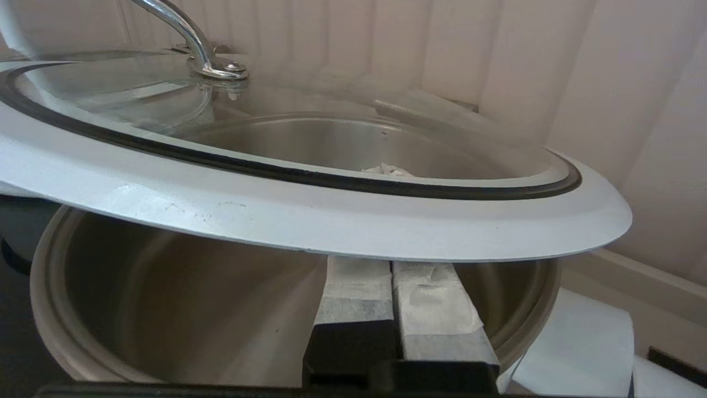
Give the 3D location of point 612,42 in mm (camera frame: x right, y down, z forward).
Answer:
(225, -139, 308)

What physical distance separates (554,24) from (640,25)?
0.066 meters

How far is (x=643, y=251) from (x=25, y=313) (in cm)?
55.0

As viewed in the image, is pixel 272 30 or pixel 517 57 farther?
pixel 272 30

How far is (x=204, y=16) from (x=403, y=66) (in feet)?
1.484

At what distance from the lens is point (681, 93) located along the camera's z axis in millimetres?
291

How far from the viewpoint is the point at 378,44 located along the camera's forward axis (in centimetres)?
45.7

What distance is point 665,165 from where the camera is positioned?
0.312 meters

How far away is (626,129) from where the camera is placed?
32.2 cm

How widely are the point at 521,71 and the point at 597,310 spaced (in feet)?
0.877

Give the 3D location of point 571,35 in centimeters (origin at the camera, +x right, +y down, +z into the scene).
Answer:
(19.9, -15.3, 32.6)

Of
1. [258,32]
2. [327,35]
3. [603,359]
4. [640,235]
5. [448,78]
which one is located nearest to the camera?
[603,359]

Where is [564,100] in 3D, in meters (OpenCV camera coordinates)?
(0.204, -0.098, 0.346)

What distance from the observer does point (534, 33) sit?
1.130 ft

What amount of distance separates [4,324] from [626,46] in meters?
0.557

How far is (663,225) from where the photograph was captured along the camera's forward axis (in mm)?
326

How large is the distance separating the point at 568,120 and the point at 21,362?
497 millimetres

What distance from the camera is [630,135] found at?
12.64 inches

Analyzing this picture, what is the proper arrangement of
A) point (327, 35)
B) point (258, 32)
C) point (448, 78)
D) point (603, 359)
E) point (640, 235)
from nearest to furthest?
point (603, 359) < point (640, 235) < point (448, 78) < point (327, 35) < point (258, 32)

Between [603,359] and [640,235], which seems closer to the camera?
[603,359]

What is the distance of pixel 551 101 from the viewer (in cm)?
35.4

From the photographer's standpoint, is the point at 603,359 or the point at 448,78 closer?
the point at 603,359

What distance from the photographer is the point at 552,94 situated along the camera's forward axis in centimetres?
35.1
